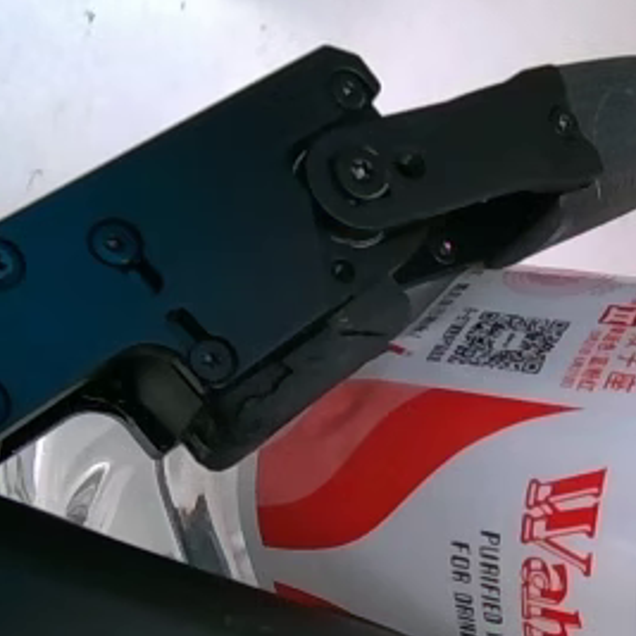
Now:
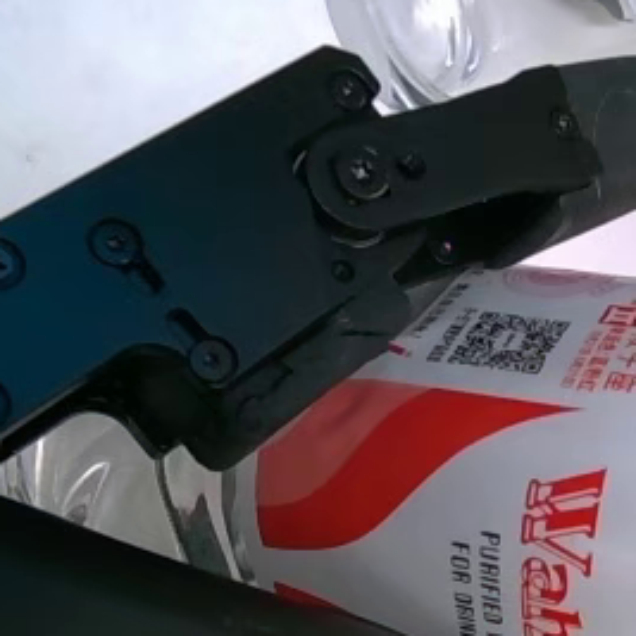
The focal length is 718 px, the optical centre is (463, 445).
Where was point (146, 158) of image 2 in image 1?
on the gripper
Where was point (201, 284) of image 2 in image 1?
on the gripper
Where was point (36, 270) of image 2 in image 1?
on the gripper
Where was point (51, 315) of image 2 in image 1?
on the gripper
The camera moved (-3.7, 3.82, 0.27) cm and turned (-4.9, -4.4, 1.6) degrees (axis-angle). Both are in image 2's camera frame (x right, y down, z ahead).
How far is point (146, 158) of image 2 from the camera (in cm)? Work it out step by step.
Same point in image 1: it moves with the camera, so can't triangulate
Estimated depth: about 6.7 cm
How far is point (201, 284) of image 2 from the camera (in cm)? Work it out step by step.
Same point in image 1: it moves with the camera, so can't triangulate
Estimated depth: about 6.7 cm
